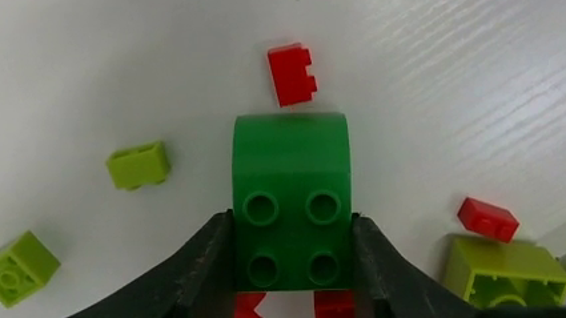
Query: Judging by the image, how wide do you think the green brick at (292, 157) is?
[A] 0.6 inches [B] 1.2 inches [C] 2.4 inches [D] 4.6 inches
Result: B
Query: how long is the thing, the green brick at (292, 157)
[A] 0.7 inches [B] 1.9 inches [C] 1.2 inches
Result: B
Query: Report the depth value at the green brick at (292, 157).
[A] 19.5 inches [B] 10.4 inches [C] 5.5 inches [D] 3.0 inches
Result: C
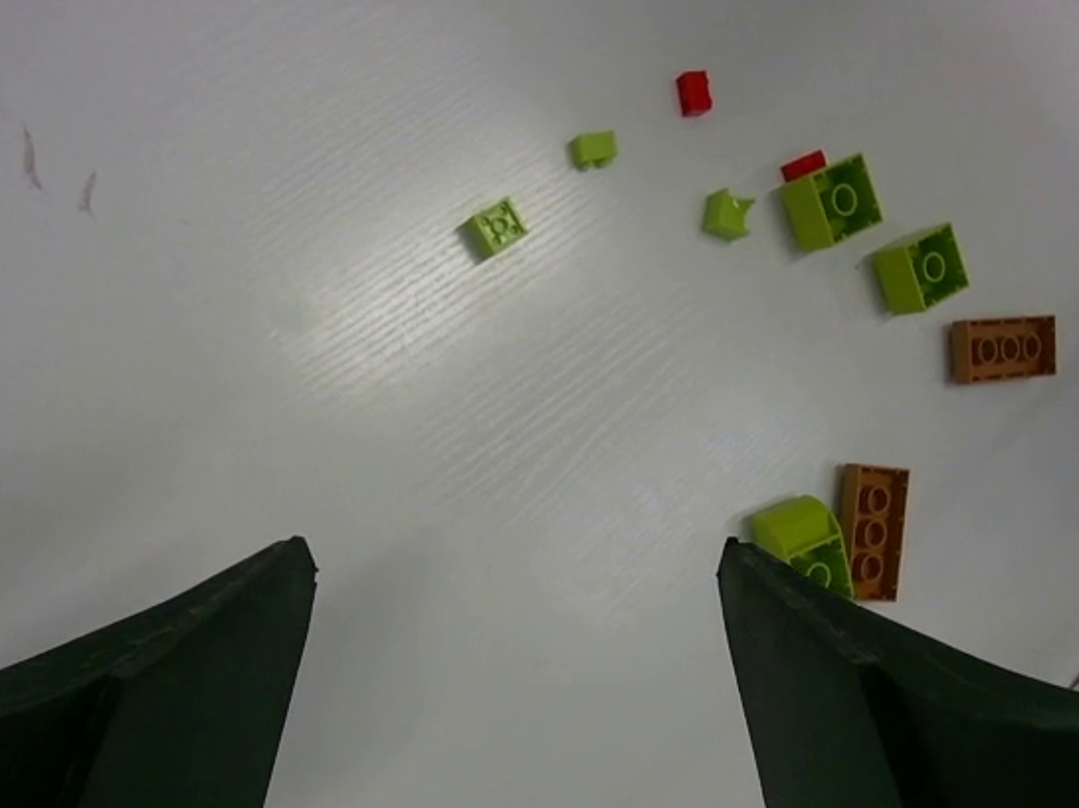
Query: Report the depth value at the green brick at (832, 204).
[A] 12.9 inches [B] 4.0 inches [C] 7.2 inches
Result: A
